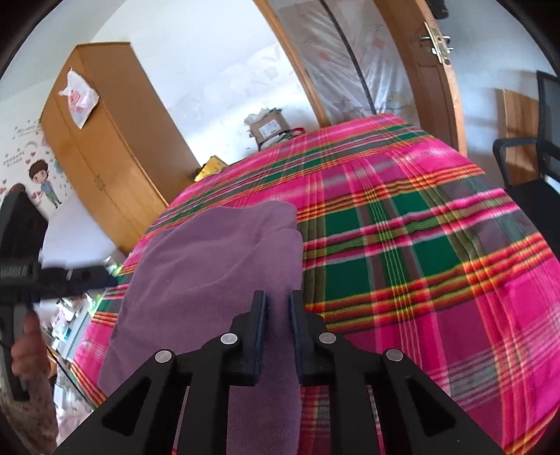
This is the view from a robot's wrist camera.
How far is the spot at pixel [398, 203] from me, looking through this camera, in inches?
~8.0in

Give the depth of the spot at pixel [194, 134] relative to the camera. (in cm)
~139.8cm

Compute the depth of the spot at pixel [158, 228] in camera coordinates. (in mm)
~539mm

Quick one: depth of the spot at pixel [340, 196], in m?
~0.260m

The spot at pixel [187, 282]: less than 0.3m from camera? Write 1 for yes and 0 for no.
1

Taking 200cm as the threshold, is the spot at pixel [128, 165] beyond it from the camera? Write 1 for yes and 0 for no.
0

